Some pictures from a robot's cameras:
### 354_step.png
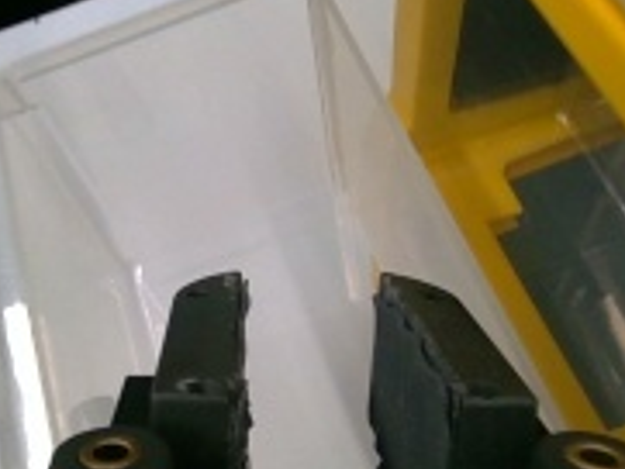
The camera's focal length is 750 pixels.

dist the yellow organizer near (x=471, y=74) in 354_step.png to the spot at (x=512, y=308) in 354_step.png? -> Around 6.2cm, point to point.
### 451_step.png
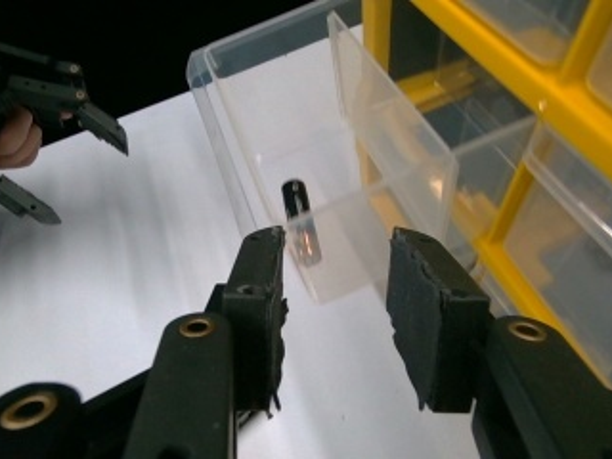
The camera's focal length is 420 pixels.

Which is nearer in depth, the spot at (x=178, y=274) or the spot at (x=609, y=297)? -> Pretty sure it's the spot at (x=609, y=297).
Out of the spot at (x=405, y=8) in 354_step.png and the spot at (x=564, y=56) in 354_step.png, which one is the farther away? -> That's the spot at (x=564, y=56) in 354_step.png.
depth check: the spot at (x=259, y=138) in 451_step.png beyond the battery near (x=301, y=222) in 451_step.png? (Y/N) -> Y
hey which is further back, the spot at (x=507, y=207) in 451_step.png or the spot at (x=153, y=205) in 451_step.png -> I think the spot at (x=153, y=205) in 451_step.png.
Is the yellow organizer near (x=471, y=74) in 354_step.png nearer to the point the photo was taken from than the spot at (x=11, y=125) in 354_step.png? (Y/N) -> N
